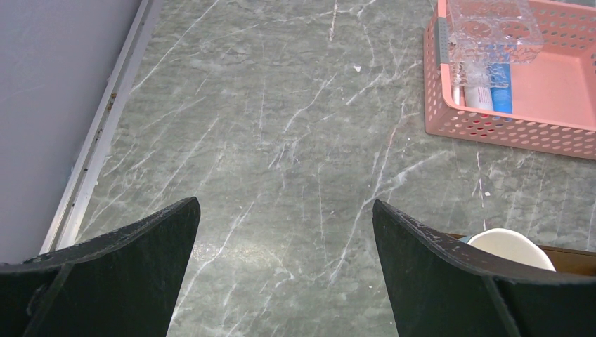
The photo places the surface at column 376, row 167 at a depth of 413 millimeters.
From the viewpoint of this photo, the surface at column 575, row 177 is 429 millimeters away.
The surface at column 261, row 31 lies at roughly 482 millimeters from the camera.
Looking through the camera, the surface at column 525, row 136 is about 399 millimeters away.
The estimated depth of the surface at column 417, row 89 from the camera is 463 millimeters.
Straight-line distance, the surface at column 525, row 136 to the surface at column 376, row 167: 200 millimeters.
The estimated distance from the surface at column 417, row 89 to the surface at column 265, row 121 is 238 millimeters.
